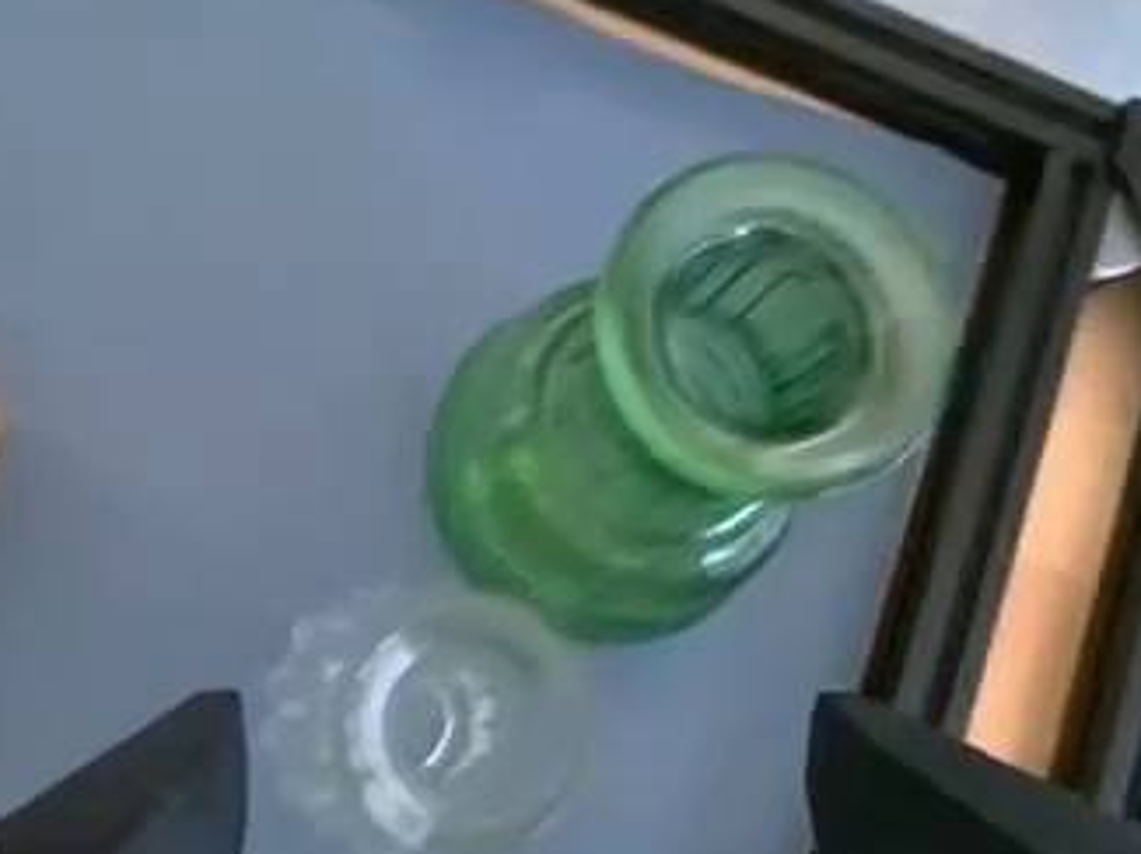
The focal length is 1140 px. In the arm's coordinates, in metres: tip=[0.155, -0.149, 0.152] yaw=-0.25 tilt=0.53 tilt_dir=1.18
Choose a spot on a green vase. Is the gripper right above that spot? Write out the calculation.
Green vase: pixel (691, 400)
Where the gripper would land: (411, 742)
Offset right in the picture: about 0.029 m
Offset up in the picture: about 0.045 m
Picture right, in the arm's axes = (cos(yaw), sin(yaw)) = (cos(-0.25), sin(-0.25)) = (0.969, -0.247)
Picture up, in the arm's axes = (-sin(yaw), cos(yaw)) = (0.247, 0.969)
Move = offset right * picture right + offset up * picture up = 0.029 * (0.969, -0.247) + 0.045 * (0.247, 0.969) = (0.039, 0.036) m
Target = tip + move = (0.155, -0.149) + (0.039, 0.036) = (0.194, -0.113) m
Length of the move = sqrt(0.039^2 + 0.036^2) = 0.053 m
Lined up (within 0.02 m)? 0.053 >= 0.02, so no
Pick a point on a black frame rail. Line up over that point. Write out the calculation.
Black frame rail: pixel (988, 593)
Where the gripper would land: (411, 742)
Offset right in the picture: about 0.142 m
Offset up in the picture: about 0.036 m
Picture right, in the arm's axes = (cos(yaw), sin(yaw)) = (cos(-0.25), sin(-0.25)) = (0.969, -0.247)
Picture up, in the arm's axes = (-sin(yaw), cos(yaw)) = (0.247, 0.969)
Move = offset right * picture right + offset up * picture up = 0.142 * (0.969, -0.247) + 0.036 * (0.247, 0.969) = (0.146, 0.000) m
Target = tip + move = (0.155, -0.149) + (0.146, 0.000) = (0.301, -0.149) m
Length of the move = sqrt(0.146^2 + 0.000^2) = 0.146 m
Lined up to begin with (within 0.02 m)? 0.146 >= 0.02, so no
